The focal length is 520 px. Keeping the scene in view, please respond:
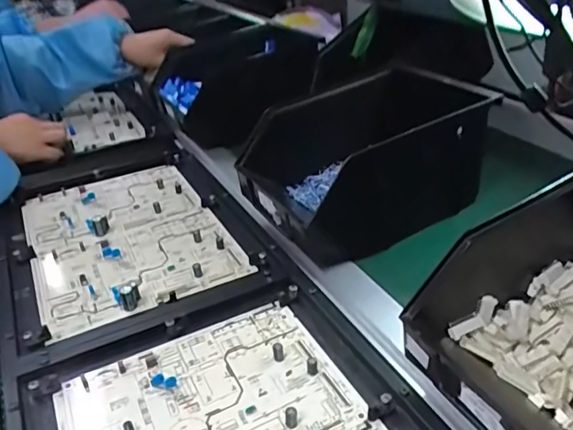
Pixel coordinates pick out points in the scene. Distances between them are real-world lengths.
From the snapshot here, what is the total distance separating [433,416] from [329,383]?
0.08m

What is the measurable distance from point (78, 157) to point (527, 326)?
63.4 cm

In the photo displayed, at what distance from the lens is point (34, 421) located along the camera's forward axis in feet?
1.25

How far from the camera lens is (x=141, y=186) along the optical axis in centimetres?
69.7

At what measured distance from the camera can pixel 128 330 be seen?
1.466 feet

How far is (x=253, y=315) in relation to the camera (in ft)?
1.53

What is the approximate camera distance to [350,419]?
366mm

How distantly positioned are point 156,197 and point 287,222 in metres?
0.23

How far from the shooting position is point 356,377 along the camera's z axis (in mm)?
396

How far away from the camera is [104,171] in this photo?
0.74 m

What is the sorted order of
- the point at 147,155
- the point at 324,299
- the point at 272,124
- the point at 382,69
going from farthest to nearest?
the point at 147,155 > the point at 382,69 > the point at 272,124 > the point at 324,299

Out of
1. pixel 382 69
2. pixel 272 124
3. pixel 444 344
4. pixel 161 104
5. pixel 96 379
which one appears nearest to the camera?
pixel 444 344

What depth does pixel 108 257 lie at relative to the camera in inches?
21.72

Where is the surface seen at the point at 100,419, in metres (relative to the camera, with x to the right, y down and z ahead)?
(-0.135, 0.148, 0.377)

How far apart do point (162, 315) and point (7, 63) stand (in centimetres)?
63.4

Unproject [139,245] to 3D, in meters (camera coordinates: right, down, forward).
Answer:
(-0.163, 0.034, 0.580)

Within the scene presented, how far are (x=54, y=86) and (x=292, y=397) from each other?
31.03 inches

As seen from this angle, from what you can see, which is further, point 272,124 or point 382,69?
point 382,69

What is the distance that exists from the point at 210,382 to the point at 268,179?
25.8cm

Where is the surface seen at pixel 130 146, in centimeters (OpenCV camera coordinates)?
(-23.7, -10.4, 79.2)

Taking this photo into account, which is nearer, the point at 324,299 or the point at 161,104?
the point at 324,299

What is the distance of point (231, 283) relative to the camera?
50.5 centimetres

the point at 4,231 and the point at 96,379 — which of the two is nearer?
the point at 96,379
